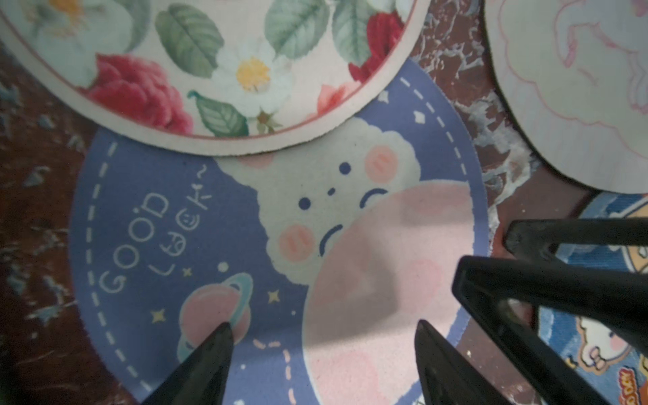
Quick check: fingertips to the purple coaster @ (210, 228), along the approach axis, how far (centimeters)?
Around 1.6 cm to go.

Could you work out how far sideways the hand has to go to line up with the purple coaster (centimeters)?
It's 4.6 cm to the left.

up or down, end-effector frame, gripper line to the purple coaster, how far
(in centimeters)
Shift 3.7 cm up to line up.

